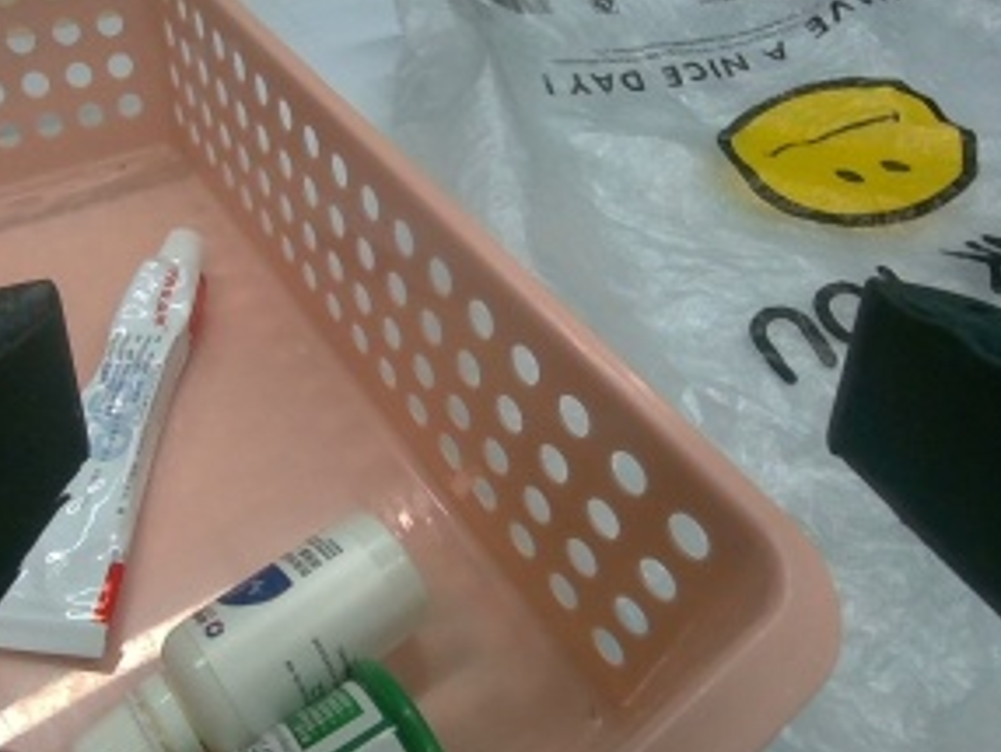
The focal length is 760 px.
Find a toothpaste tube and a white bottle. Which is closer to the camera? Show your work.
Toothpaste tube: pixel (113, 442), depth ≈ 19.8 cm
White bottle: pixel (281, 624), depth ≈ 15.3 cm
Compare the depths: 15.3 < 19.8
Closer: white bottle
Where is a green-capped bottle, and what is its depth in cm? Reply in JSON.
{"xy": [355, 729], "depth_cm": 13.6}
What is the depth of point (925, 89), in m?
0.382
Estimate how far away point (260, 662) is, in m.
0.149
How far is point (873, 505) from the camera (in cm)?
21.8
